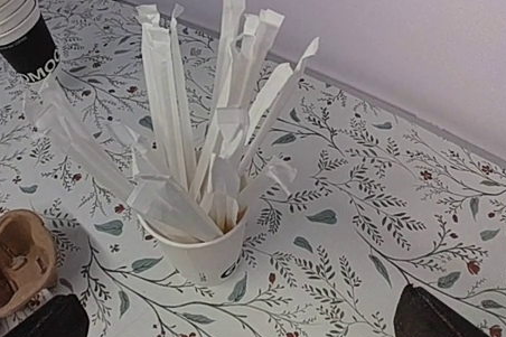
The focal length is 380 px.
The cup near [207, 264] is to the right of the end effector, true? No.
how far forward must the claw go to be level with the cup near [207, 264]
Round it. 6 inches.
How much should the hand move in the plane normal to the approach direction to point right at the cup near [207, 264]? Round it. 1 inch left and 5 inches down.
